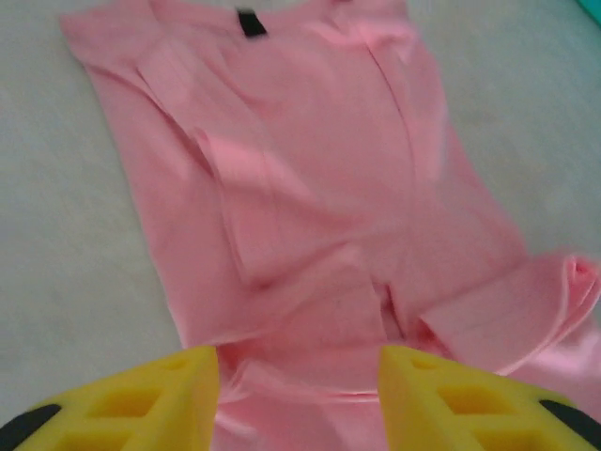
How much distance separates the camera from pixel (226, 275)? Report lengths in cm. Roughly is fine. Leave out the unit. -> 19
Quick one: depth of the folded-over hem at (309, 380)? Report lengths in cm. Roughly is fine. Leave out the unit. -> 17
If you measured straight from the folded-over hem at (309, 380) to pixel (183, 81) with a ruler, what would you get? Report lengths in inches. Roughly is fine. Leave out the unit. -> 7
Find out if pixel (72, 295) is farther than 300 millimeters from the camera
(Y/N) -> N
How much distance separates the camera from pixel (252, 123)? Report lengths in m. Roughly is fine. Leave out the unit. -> 0.22
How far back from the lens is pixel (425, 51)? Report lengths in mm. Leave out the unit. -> 304
